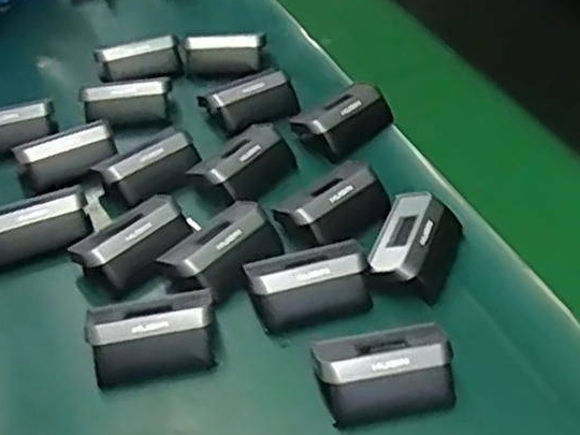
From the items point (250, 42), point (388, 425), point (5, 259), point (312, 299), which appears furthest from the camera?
point (250, 42)

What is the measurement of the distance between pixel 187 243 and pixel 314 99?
0.640 feet

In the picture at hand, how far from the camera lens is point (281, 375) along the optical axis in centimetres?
42.0

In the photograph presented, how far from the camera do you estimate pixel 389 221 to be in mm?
486

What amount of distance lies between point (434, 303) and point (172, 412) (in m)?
0.17

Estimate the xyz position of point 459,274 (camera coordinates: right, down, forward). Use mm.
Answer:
(107, 36, 470)

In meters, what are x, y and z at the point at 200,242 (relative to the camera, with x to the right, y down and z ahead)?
(-0.057, 0.016, 0.473)

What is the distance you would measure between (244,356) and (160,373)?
0.05m

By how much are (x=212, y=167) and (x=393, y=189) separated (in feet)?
0.42

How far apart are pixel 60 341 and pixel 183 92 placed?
0.845ft

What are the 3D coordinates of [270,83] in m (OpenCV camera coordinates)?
(-0.016, -0.108, 0.596)

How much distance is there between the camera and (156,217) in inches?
19.12

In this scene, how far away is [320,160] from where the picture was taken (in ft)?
1.95

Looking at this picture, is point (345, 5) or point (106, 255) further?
point (345, 5)

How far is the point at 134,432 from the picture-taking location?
40.0 cm

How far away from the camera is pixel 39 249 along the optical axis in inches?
20.01

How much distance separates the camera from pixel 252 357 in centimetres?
42.8

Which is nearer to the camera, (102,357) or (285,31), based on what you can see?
(102,357)

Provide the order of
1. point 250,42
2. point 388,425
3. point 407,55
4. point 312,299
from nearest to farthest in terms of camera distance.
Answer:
point 388,425
point 312,299
point 250,42
point 407,55

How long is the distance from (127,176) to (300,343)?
18.2cm

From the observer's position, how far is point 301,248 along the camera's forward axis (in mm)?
478

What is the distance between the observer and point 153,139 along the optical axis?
21.70 inches

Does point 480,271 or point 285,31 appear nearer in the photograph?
point 480,271
